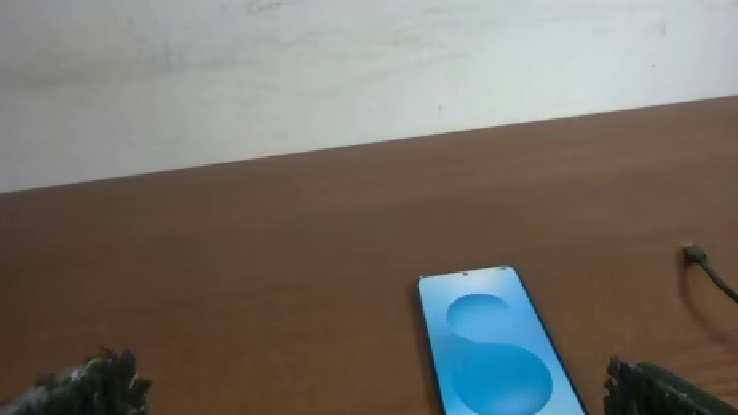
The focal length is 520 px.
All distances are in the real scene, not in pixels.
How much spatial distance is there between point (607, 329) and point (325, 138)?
39.7cm

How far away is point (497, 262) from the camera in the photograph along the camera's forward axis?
40.6cm

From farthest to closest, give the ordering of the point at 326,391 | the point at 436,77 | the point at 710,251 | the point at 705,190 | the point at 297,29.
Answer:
the point at 436,77 > the point at 297,29 > the point at 705,190 > the point at 710,251 > the point at 326,391

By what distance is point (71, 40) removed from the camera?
0.554 m

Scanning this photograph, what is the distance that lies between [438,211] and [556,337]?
17.9 centimetres

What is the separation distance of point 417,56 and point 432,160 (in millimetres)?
121

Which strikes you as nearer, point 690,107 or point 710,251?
point 710,251

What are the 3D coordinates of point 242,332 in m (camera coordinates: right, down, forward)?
(-0.090, 0.089, 0.372)

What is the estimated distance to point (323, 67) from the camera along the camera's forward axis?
1.927ft

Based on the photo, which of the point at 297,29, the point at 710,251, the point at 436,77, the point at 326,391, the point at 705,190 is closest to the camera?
the point at 326,391

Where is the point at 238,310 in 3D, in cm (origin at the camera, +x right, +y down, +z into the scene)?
(-9.7, 7.7, 39.3)

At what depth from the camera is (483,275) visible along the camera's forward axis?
38.0cm

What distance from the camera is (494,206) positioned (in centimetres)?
47.8

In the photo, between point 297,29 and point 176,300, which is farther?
point 297,29

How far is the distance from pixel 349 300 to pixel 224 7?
0.352 metres

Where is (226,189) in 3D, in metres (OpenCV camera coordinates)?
(-0.155, -0.020, 0.570)

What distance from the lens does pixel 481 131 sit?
0.628 meters

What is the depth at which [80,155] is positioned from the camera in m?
0.614

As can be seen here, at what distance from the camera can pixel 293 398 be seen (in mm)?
316

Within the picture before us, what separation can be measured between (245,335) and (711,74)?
63.1 cm

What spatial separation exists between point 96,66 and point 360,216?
339 millimetres

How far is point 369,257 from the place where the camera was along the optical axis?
16.95 inches

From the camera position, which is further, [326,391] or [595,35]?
[595,35]
